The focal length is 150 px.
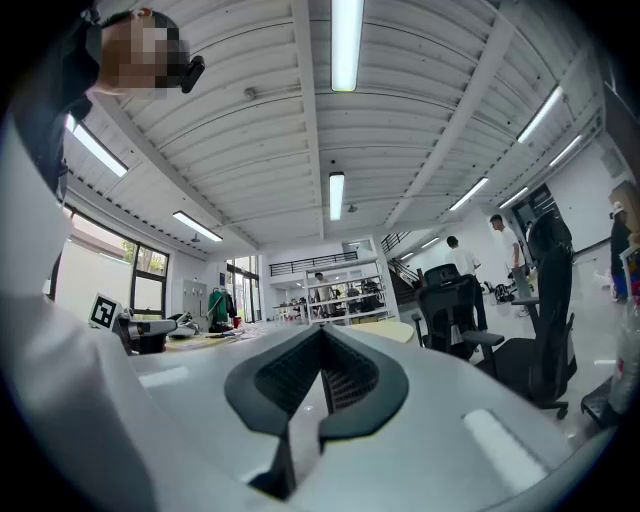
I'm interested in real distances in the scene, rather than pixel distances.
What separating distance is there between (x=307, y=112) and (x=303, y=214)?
6.894ft

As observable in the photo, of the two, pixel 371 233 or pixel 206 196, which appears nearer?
pixel 206 196

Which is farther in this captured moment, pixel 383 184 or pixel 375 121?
pixel 383 184

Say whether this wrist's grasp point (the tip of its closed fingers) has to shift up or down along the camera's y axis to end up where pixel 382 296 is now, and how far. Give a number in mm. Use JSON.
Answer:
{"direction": "down", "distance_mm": 1022}

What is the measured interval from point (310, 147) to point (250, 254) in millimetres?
3439

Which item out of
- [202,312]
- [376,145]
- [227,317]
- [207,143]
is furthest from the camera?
[227,317]

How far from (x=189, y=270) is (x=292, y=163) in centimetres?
395.4

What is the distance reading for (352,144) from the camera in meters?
1.715

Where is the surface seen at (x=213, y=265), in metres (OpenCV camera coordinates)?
(-3.726, 0.455, 4.332)

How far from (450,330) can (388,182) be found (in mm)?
2524

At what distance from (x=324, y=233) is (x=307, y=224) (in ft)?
2.110

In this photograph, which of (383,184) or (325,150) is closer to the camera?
(325,150)

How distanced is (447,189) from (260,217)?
4.269 metres

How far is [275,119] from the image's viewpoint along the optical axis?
4.079 feet

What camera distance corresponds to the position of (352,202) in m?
2.983

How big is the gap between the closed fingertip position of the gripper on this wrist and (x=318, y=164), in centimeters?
202.3

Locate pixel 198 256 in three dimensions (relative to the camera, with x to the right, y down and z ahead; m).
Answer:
(-3.690, 0.135, 3.619)

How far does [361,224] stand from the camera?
407.7cm

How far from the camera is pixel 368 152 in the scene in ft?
6.118

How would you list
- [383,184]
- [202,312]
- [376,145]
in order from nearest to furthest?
[376,145] < [383,184] < [202,312]

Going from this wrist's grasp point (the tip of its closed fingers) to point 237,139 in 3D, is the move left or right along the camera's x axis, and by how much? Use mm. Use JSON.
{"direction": "left", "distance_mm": 997}

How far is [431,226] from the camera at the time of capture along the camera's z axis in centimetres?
404.8

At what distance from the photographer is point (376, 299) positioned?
3451 mm

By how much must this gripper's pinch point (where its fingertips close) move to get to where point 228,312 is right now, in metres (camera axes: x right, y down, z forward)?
(-3.169, 1.940, 4.137)

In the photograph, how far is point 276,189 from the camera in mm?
2292

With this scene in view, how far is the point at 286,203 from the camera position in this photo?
2.681 m

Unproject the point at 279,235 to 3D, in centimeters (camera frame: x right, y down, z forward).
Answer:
(-120.8, -43.4, 386.0)
